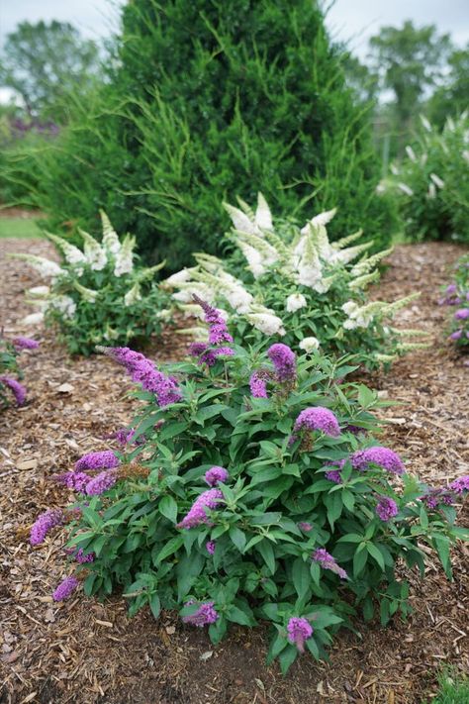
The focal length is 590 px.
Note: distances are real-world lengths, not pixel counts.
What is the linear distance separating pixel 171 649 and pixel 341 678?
619 millimetres

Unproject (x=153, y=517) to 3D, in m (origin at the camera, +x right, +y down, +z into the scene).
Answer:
(-0.29, 0.60, 2.12)

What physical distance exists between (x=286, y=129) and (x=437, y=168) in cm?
335

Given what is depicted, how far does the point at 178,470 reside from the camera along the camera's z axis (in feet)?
7.56

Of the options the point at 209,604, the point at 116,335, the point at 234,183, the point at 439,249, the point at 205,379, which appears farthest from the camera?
the point at 439,249

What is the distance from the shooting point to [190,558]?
6.84ft

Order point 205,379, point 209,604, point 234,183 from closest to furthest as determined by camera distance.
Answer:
1. point 209,604
2. point 205,379
3. point 234,183

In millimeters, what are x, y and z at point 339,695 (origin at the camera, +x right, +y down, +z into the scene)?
(365, 1190, 2039)

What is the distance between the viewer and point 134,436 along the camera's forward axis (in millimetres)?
2318

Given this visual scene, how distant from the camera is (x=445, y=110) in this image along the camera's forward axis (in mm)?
36781

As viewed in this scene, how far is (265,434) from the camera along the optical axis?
230 centimetres

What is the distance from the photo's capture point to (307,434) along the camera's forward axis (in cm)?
196

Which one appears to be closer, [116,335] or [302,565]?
[302,565]

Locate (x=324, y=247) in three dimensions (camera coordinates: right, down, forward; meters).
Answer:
(0.56, -0.66, 3.69)

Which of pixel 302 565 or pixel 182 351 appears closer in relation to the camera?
pixel 302 565

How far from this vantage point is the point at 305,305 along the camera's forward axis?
3.46 metres

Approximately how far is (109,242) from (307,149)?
6.26 feet

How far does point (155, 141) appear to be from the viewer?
496 cm

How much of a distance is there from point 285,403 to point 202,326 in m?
2.40

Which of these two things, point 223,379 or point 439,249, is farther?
point 439,249

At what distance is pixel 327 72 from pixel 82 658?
15.6 ft

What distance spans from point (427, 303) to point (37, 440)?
12.0 feet

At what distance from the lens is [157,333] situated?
175 inches
